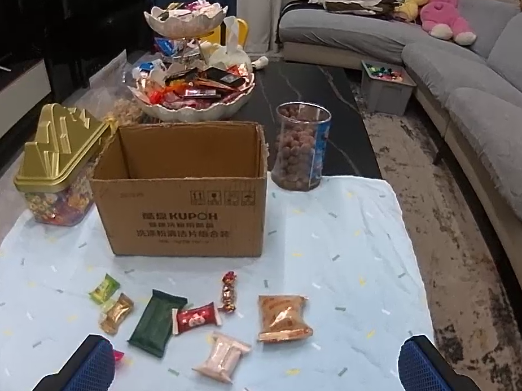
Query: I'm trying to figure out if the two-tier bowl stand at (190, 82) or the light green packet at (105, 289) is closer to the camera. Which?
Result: The light green packet is closer to the camera.
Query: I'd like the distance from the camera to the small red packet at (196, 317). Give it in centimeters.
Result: The small red packet at (196, 317) sits about 43.4 centimeters away.
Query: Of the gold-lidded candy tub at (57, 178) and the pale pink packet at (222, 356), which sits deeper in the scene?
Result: The more distant is the gold-lidded candy tub.
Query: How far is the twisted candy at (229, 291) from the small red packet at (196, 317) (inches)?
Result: Approximately 2.3 inches.
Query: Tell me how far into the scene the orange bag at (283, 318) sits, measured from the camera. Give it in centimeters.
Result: The camera is 41.6 centimeters from the orange bag at (283, 318).
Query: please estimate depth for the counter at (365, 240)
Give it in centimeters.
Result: Around 55.8 centimeters.
